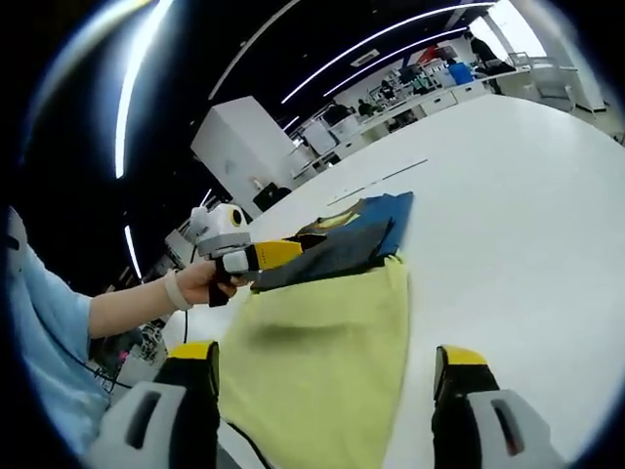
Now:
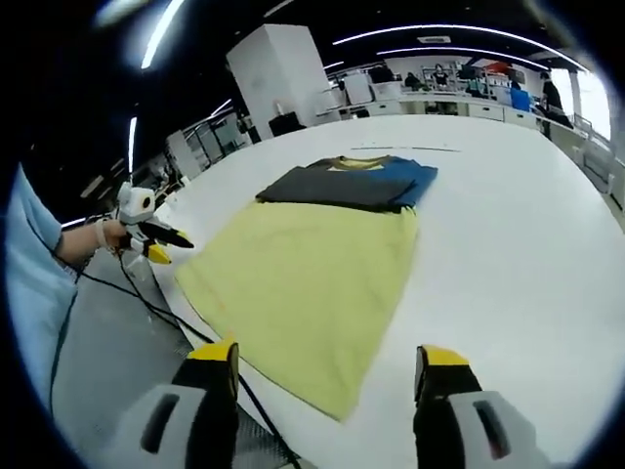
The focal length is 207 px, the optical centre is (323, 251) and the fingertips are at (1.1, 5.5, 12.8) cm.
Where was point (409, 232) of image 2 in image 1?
[398, 282]
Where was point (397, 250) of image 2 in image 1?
[390, 309]
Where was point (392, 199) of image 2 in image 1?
[373, 252]
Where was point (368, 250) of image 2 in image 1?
[360, 322]
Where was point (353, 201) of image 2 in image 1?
[336, 269]
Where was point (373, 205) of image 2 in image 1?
[356, 266]
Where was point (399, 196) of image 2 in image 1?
[380, 245]
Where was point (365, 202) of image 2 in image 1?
[348, 265]
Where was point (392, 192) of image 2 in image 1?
[372, 243]
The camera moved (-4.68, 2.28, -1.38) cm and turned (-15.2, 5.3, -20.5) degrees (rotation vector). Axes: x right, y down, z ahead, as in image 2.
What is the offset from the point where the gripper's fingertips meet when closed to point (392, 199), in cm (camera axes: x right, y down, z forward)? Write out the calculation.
Match in image 1: (373, 252)
Lens distortion: too large to triangulate
Depth ~ 26.2 cm
Right of the camera ~ 9.2 cm
Down from the camera ~ -6.9 cm
From the fingertips = (right, down, depth) - fingertips = (9.2, -6.9, 26.2) - (1.1, 5.5, 12.8) = (8.1, -12.4, 13.4) cm
Between the fingers? no
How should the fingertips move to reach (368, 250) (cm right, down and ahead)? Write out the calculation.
Match in image 1: (360, 322)
Lens distortion: small
Without the rotation = (360, 322) rotated by (15.2, -5.3, 20.5) degrees = (323, 270)
Parallax in x = 323 - 368 = -45 px
Pixels from centre = 323 - 323 = 0 px
Depth = (focal length * move right - pixels from centre * move ahead) / parallax = (207 * (-4.68) - 0 * (-1.38)) / (-45) = (-968.76 - 0) / (-45) = -968.76 / (-45) = 21.5 cm
Right of the camera = (x - centre x) * depth / focal length = (368 - 323) * 21.5 / 207 = 4.7 cm
Down from the camera = (y - centre y) * depth / focal length = (250 - 251) * 21.5 / 207 = -0.1 cm
From the fingertips = (right, down, depth) - fingertips = (4.7, -0.1, 21.5) - (1.1, 5.5, 12.8) = (3.6, -5.6, 8.7) cm
Between the fingers? no
